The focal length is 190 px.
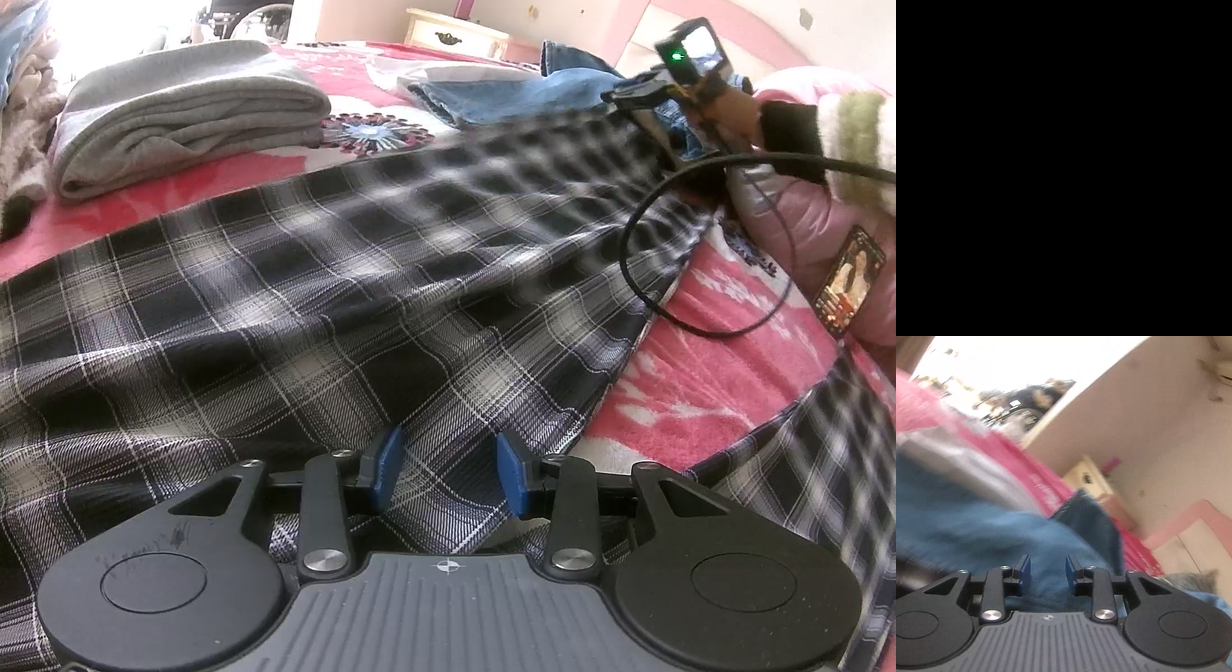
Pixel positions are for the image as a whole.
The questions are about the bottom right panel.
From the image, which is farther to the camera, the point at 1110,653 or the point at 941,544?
the point at 941,544

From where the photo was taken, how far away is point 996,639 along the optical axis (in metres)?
0.041

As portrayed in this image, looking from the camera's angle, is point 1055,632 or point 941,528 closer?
point 1055,632

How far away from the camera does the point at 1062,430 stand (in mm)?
1309

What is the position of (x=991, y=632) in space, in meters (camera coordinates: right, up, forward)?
(-0.020, -0.037, 0.044)

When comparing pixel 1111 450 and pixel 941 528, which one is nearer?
pixel 941 528

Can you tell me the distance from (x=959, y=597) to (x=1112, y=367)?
5.123 feet

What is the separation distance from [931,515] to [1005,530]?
0.080m

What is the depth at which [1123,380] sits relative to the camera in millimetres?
1201

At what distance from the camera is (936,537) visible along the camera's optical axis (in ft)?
0.472

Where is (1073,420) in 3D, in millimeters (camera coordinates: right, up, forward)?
(75, 603, 1284)

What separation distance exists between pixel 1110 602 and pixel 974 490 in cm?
21.4

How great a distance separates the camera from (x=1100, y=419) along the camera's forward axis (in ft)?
4.264

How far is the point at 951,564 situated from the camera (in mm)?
130

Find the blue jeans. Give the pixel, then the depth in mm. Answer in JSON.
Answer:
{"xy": [973, 527], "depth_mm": 168}

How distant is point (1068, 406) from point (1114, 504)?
75.7 cm

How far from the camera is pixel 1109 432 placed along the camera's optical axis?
133.9cm

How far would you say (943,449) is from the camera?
22.2cm
